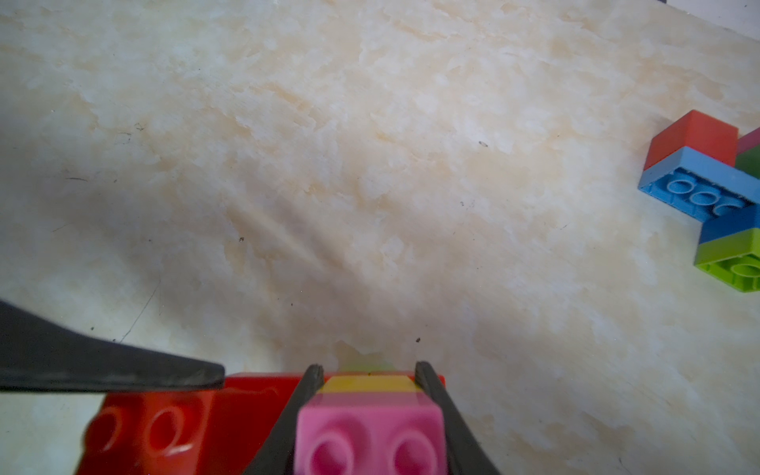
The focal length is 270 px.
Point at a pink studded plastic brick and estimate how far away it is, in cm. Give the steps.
Pixel: (360, 432)
Opposite edges: (296, 433), (444, 433)
Apparent size = 444 - 296 = 148 px
Actual size ≈ 3.1 cm
Distance = focal length · actual size / apparent size = 270 · 3.1 / 148 = 5.7 cm
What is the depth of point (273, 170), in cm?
21.6
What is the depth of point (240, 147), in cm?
22.4
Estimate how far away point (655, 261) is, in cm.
19.2
